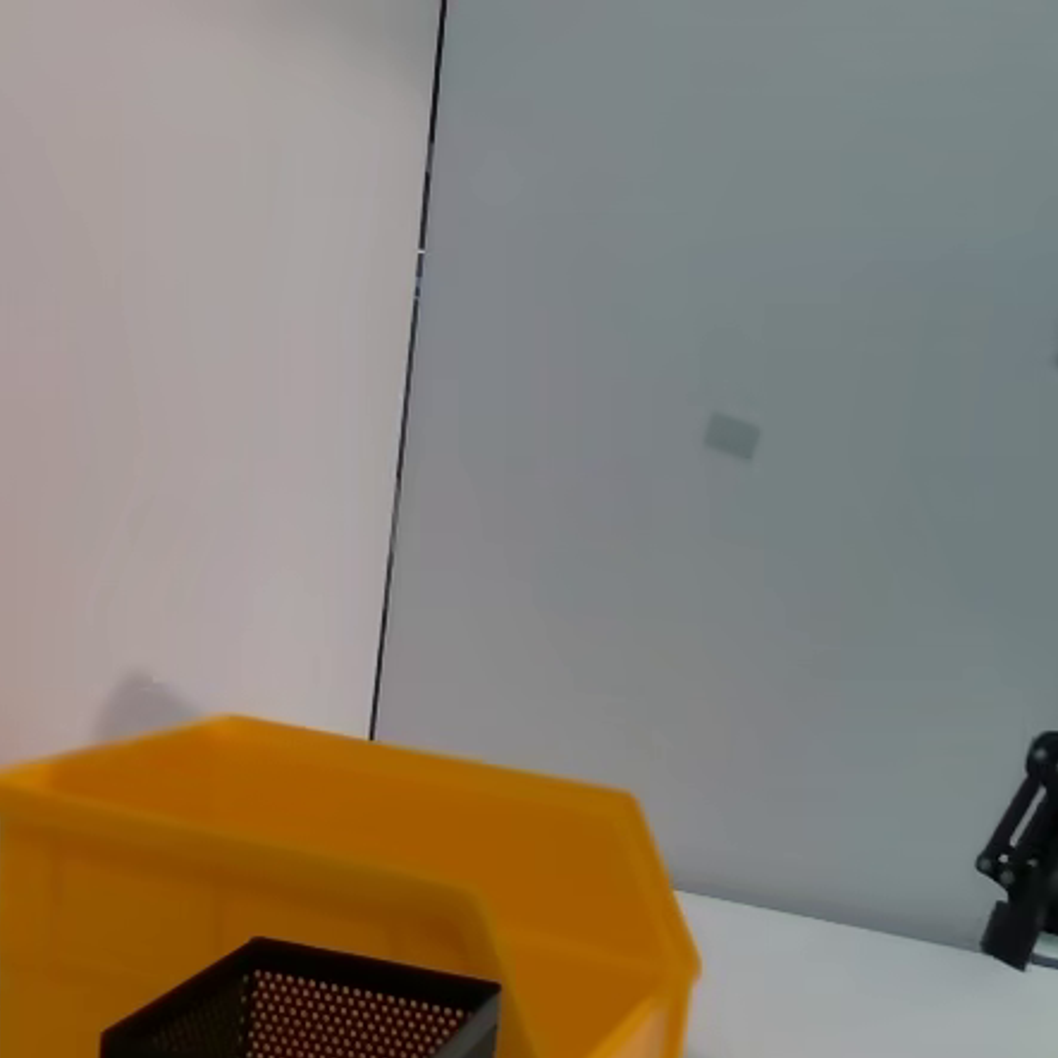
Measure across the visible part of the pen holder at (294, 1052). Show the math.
True size ≈ 9.4 cm
Edge pixels: (101, 1042), (495, 1042)
Size in pixels = 495 - 101 = 394 px
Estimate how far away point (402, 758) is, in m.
0.574
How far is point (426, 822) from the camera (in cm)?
57.0
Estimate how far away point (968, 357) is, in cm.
79.6
